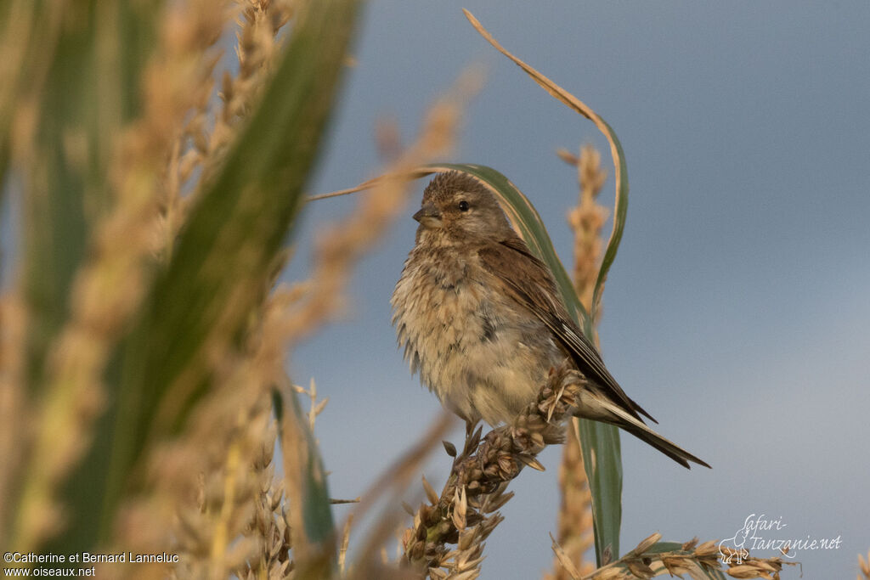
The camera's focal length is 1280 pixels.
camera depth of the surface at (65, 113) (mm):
193
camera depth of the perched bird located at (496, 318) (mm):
415
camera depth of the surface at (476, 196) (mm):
484
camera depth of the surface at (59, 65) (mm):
194
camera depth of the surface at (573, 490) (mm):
350
